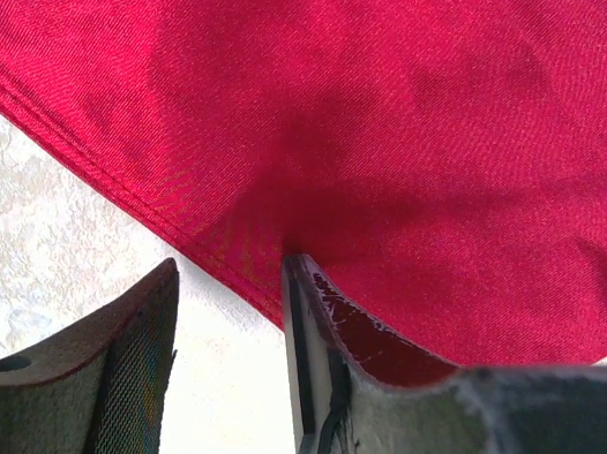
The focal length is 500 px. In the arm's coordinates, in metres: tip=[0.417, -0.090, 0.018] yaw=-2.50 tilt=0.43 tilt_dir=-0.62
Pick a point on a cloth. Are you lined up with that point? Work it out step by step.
Cloth: at (410, 90)
Spot straight below the gripper: (240, 258)
Gap right in the picture ≈ 0.044 m
Gap up in the picture ≈ 0.053 m
Picture right, in the arm's axes = (cos(yaw), sin(yaw)) = (cos(-2.50), sin(-2.50)) = (-0.801, -0.598)
Picture up, in the arm's axes = (-sin(yaw), cos(yaw)) = (0.598, -0.801)
Move = gap right × picture right + gap up × picture up = 0.044 × (-0.801, -0.598) + 0.053 × (0.598, -0.801) = (-0.004, -0.069) m
New position = tip + move = (0.417, -0.090) + (-0.004, -0.069) = (0.413, -0.159) m
Length of the move = √((-0.004)² + (-0.069)²) = 0.069 m
Lined up (within 0.02 m)? 0.069 ≥ 0.02, so no
